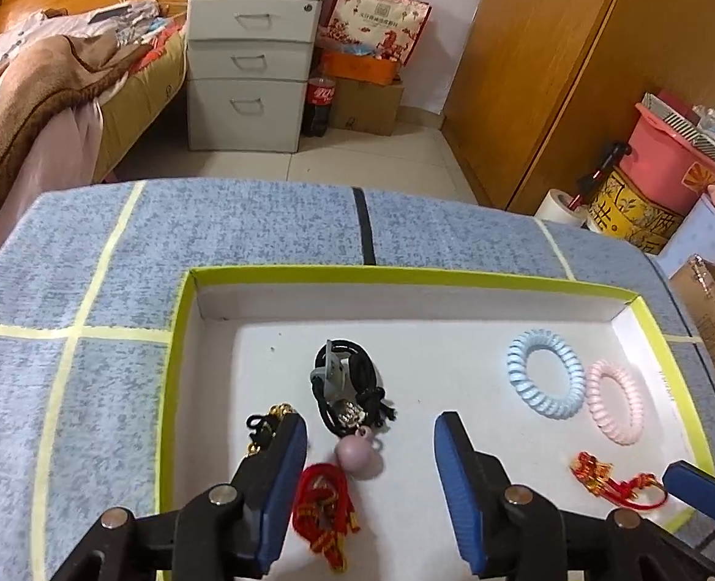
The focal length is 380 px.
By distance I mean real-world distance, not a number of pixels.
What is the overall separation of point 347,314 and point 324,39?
1.331 meters

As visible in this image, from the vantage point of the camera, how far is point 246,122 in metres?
1.108

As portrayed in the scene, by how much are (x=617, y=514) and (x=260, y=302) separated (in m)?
0.156

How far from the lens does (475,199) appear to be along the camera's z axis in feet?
4.100

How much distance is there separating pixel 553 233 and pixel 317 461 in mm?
259

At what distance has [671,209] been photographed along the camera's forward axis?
2.418 feet

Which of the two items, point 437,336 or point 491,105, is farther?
point 491,105

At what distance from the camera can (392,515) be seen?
12.7cm

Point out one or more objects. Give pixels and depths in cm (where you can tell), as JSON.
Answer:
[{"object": "gold-and-black chain", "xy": [267, 425]}, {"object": "blue patterned cloth", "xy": [68, 395], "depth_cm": 12.8}]

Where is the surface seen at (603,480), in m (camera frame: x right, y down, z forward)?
(0.123, 0.092, 0.140)

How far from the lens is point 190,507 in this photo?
6.5 centimetres

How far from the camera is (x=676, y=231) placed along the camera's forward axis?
736 millimetres

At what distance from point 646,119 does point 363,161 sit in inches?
36.58

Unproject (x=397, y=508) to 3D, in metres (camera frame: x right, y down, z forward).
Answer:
(0.015, 0.085, 0.129)

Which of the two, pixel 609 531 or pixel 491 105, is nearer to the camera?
pixel 609 531

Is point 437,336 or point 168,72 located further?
point 168,72

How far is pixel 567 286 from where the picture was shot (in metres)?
0.196

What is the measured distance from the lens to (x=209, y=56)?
89.8 cm
